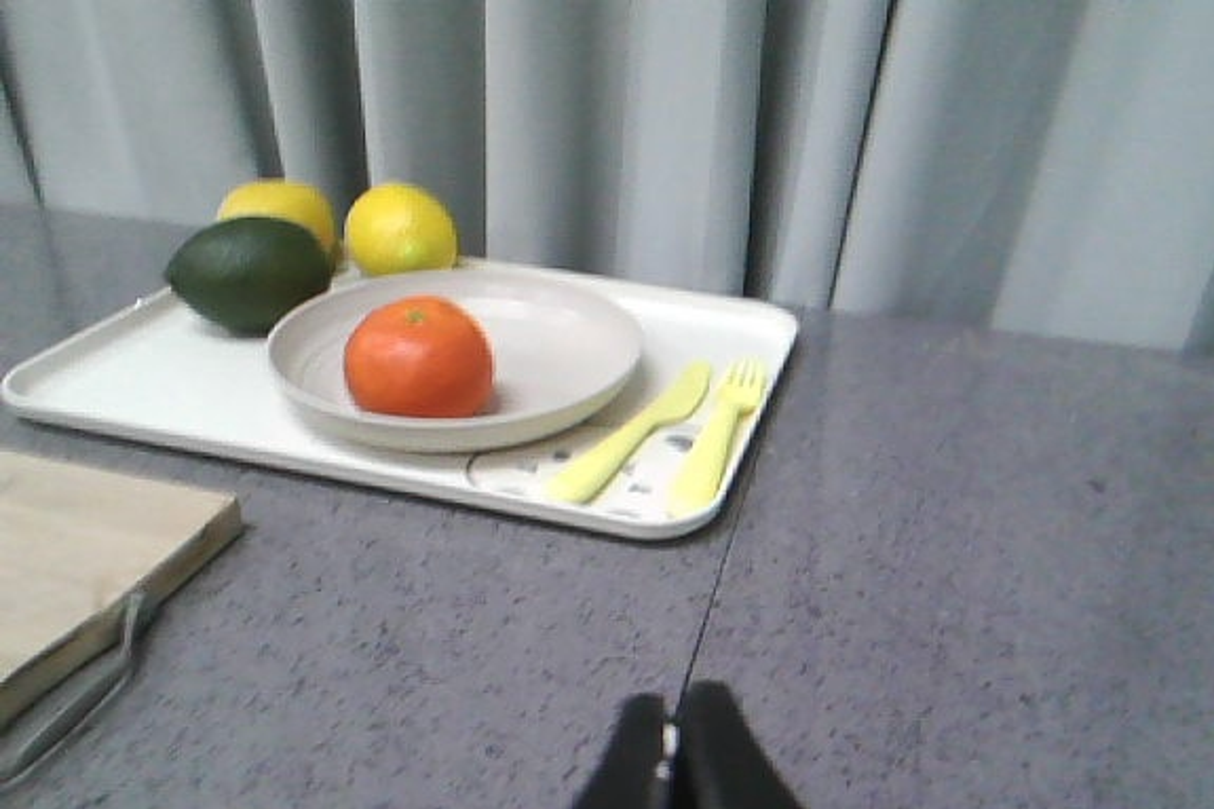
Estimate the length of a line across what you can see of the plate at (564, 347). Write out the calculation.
Physical span ~ 19.4 cm
Edge pixels: (269, 359), (638, 359)
Apparent span = 638 - 269 = 369 px
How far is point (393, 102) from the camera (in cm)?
71.9
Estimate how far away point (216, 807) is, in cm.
32.5
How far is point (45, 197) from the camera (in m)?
0.808
